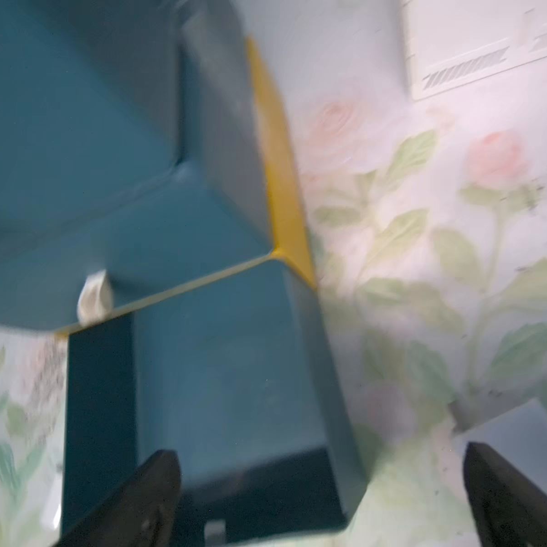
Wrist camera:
TCP centering move for the lowest white tab handle at (x=94, y=301)	left by 11.6 cm and up by 0.6 cm
the lowest white tab handle at (x=94, y=301) forward offset from the fingertips along the gripper's pointing direction	7.8 cm
